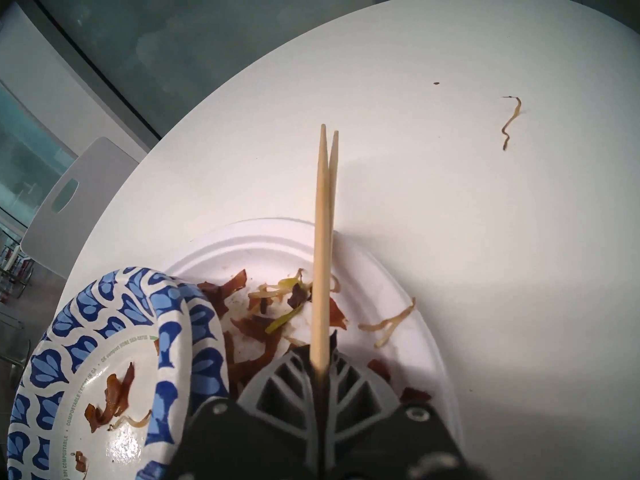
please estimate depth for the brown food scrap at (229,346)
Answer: 16.9 cm
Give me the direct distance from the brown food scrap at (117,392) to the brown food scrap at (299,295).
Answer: 13.3 cm
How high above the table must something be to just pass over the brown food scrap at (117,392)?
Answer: 3.4 cm
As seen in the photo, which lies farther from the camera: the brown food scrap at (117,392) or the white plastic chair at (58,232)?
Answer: the white plastic chair
